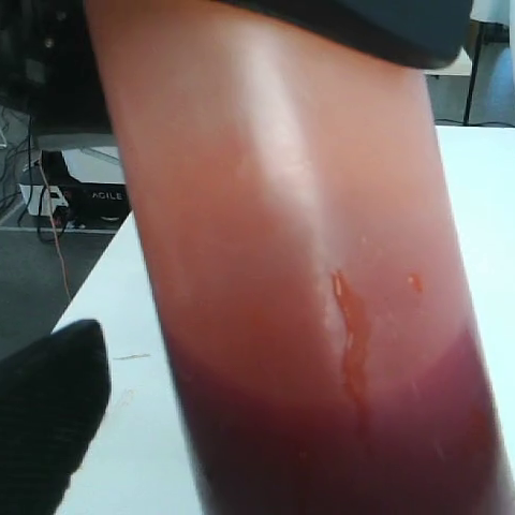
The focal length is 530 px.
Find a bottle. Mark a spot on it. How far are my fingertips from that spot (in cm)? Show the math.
Where the fingertips would meet: pixel (321, 384), depth ≈ 12.0 cm
Bottle: pixel (280, 152), depth ≈ 8.3 cm
Ahead = object depth - fingertip depth = 8.3 - 12.0 = -3.7 cm
Right of the fingertips ≈ -0.7 cm
Down from the fingertips ≈ -4.7 cm
Straight-line distance = sqrt(ahead^2 + right^2 + down^2) = sqrt((-3.7)^2 + (-0.7)^2 + (-4.7)^2) = 6.0 cm
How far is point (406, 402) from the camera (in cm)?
8.7
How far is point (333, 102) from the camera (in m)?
0.09
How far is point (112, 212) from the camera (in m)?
1.90
